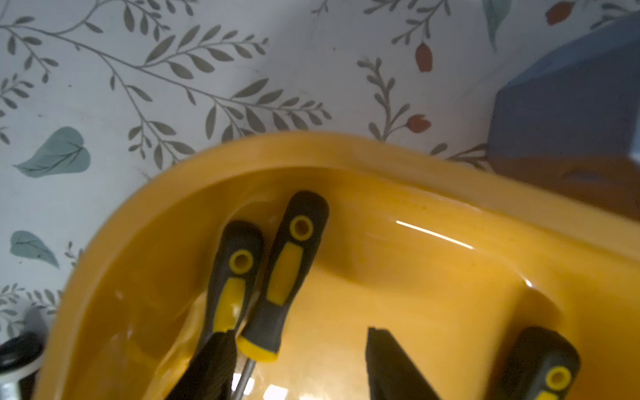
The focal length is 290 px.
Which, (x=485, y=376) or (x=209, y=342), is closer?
(x=209, y=342)

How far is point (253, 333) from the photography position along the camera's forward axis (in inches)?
4.20

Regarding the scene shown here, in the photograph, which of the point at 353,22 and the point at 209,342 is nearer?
the point at 209,342

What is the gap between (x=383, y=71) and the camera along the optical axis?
4.36 inches

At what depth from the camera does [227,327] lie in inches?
4.10

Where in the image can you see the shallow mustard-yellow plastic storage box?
(331,148)

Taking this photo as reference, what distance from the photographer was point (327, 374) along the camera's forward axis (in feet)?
0.41

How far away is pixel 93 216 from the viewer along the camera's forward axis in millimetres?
113

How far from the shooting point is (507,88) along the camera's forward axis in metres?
0.11

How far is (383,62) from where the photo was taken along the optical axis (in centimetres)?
11.0

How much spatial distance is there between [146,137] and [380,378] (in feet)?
0.37

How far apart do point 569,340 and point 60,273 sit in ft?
0.66

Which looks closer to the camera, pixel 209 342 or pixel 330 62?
pixel 209 342

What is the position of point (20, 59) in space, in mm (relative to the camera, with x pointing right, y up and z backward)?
(-122, 54, -104)

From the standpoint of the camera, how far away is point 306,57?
10.9 centimetres

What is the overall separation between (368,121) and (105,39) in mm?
109

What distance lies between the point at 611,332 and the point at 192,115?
0.16m

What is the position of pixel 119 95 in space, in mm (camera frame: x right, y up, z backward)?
(-81, 40, -107)
